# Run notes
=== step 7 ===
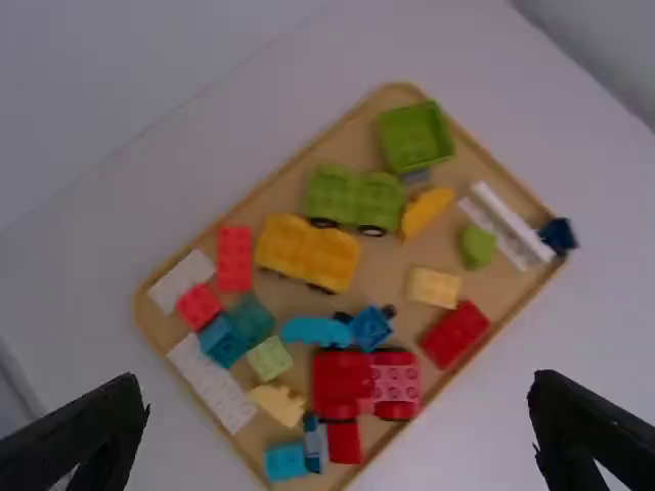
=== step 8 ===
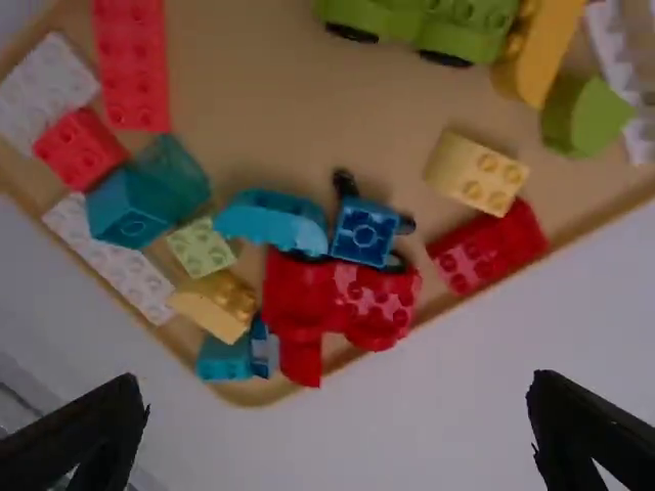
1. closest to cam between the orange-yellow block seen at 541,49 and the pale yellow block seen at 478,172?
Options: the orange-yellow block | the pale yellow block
the orange-yellow block
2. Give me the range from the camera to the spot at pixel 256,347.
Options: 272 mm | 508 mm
272 mm
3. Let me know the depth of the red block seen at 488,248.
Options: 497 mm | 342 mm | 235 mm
235 mm
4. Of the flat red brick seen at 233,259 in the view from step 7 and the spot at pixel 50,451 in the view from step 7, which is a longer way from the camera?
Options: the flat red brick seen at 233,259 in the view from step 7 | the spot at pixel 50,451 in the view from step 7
the flat red brick seen at 233,259 in the view from step 7
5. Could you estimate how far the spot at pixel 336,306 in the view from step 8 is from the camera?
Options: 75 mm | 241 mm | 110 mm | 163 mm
241 mm
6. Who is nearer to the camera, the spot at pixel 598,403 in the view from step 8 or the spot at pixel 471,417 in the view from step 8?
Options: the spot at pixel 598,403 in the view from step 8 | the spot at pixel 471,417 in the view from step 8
the spot at pixel 598,403 in the view from step 8
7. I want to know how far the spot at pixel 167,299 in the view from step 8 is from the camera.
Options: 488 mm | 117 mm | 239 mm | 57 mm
239 mm
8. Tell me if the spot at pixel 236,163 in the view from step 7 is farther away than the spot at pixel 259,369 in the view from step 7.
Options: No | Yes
Yes
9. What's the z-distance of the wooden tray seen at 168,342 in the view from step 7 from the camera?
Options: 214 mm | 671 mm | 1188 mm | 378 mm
378 mm
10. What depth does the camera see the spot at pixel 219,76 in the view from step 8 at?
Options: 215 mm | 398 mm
215 mm
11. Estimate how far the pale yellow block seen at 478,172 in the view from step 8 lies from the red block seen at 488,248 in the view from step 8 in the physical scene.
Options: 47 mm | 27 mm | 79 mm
47 mm
